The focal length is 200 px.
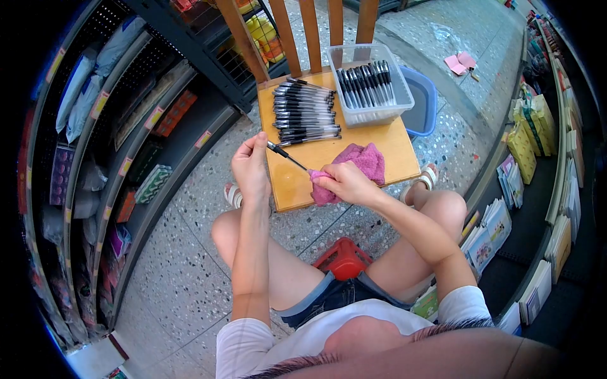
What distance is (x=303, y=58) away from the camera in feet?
1.644

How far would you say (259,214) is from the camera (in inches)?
12.91

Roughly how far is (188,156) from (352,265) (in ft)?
2.776

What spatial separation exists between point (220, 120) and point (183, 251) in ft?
2.374

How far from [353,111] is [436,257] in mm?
327

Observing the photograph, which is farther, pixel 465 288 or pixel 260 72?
pixel 260 72

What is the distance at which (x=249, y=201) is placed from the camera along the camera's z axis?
0.312 meters

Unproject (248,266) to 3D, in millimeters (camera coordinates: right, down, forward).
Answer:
(-119, 139, 332)

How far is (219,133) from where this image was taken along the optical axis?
0.875 metres

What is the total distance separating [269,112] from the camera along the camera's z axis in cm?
46.6

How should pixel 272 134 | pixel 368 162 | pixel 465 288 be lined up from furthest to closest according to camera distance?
pixel 272 134
pixel 368 162
pixel 465 288

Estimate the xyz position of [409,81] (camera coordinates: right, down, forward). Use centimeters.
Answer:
(50.1, -57.1, 79.0)

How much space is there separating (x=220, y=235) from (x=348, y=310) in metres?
0.309

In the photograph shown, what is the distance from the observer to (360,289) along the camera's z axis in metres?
0.469

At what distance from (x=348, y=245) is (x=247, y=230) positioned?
528 mm

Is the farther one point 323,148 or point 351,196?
point 323,148

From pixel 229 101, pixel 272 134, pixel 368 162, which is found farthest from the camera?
pixel 229 101

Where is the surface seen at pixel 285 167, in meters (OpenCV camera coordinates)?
(-0.083, -0.076, 0.585)

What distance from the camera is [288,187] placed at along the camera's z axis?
598mm

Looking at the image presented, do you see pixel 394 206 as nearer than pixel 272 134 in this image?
Yes

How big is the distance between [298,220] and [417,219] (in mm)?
591

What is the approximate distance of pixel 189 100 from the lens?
28.53 inches

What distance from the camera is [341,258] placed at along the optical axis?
2.177ft
